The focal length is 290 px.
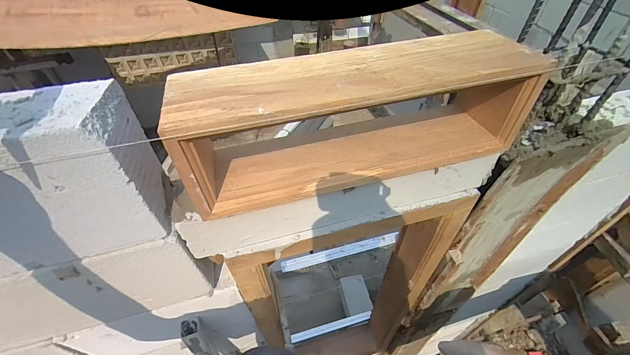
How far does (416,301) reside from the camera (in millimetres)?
961

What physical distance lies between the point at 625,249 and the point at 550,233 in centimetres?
20.5

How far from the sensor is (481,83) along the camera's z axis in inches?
14.52

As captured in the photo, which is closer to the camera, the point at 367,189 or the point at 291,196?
the point at 291,196

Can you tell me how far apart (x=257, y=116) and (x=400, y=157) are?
0.24m

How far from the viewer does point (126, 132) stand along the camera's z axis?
1.105ft

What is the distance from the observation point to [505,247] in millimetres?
883

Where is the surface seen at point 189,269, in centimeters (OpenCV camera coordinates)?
(-20.9, 15.5, 47.7)

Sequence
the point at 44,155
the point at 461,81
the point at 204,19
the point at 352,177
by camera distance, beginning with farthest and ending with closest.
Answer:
the point at 204,19 > the point at 352,177 > the point at 461,81 > the point at 44,155

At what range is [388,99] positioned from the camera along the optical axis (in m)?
0.34

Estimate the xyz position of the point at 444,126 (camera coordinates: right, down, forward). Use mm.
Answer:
(224, -88, 494)

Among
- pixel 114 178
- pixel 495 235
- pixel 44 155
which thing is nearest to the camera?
pixel 44 155

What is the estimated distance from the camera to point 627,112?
635 millimetres

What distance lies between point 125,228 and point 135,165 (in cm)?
9.5

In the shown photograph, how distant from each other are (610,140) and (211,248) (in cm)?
78.5

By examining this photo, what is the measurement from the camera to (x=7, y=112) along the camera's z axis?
0.29 m

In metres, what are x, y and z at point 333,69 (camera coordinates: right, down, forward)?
(0.025, -0.144, 0.380)

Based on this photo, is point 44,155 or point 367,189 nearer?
point 44,155

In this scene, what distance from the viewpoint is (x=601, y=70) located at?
444mm

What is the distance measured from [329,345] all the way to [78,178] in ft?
4.64

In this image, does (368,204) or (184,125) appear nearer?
(184,125)

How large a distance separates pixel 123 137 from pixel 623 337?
4.001 feet

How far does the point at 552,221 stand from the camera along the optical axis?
1.11 metres
